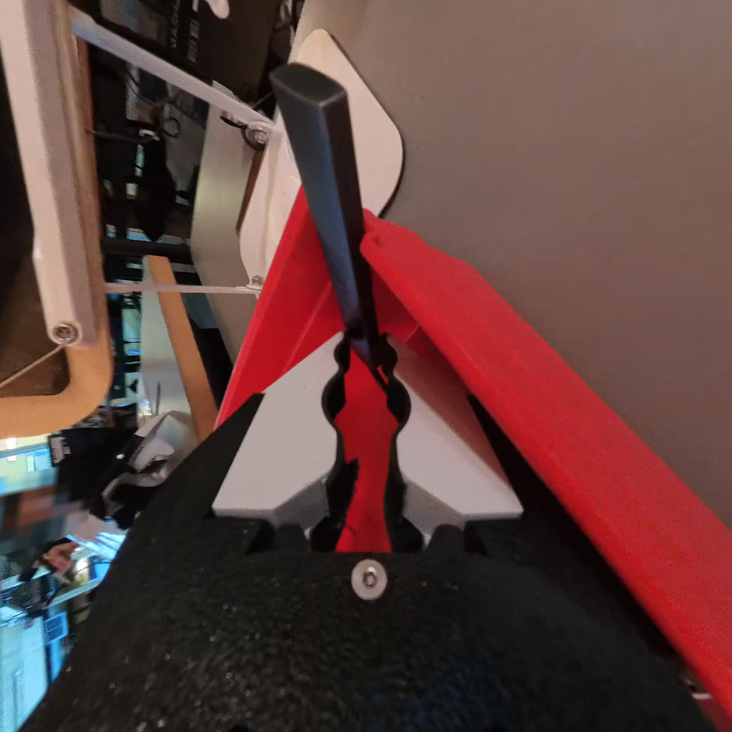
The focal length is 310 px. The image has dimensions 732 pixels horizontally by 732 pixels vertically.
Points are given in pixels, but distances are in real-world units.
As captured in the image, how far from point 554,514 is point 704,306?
4.08 inches

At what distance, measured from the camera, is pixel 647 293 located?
0.384 ft

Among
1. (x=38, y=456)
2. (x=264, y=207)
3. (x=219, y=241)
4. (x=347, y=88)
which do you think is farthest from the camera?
(x=38, y=456)

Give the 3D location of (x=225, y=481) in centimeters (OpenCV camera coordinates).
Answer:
(-3.1, 2.6, 6.9)

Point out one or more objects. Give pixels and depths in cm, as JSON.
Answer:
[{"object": "dark grey hub", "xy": [321, 166], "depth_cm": 7.3}, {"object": "red bin", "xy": [515, 376], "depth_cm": 7.3}]

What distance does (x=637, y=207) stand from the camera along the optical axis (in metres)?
0.117

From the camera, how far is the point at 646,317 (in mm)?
118

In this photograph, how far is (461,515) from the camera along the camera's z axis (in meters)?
0.063

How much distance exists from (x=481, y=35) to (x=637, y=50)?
0.074 m

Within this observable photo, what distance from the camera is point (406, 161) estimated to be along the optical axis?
7.50 inches

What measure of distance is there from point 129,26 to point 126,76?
0.413 metres

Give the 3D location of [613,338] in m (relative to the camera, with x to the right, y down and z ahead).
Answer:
(0.101, -0.011, 0.126)

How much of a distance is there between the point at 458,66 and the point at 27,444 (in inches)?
238.05

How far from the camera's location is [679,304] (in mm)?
111

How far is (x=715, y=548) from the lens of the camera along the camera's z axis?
7.9cm

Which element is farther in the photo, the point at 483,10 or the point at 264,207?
the point at 264,207

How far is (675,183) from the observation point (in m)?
0.109

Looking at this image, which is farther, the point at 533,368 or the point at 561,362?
the point at 561,362
